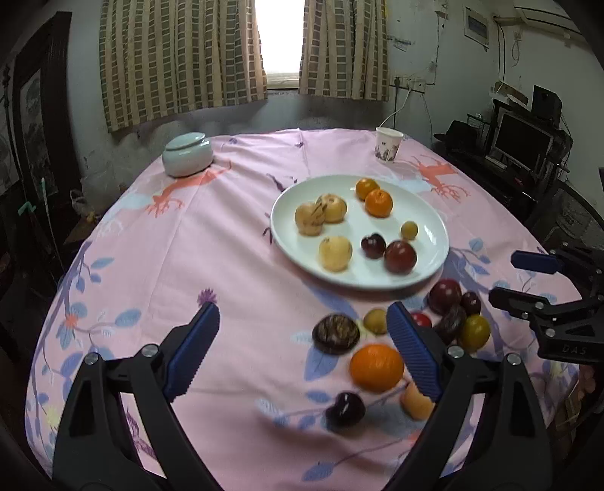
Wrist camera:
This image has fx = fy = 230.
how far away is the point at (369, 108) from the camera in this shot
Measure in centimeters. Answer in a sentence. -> The point at (369, 108) lies at roughly 111.2 cm from the camera.
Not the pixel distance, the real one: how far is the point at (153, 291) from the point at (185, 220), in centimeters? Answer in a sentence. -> Measured in 3D, the distance from the point at (153, 291) to the point at (185, 220) is 15.0 cm.
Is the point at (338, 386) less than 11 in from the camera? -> Yes
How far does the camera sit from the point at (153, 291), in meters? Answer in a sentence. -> The point at (153, 291) has a depth from the camera of 0.247 m.
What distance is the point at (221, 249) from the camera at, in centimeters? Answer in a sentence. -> The distance between the lens and the point at (221, 249) is 30.9 cm.
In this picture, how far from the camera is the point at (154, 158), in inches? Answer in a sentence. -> Measured from the camera, the point at (154, 158) is 42.6 in away.
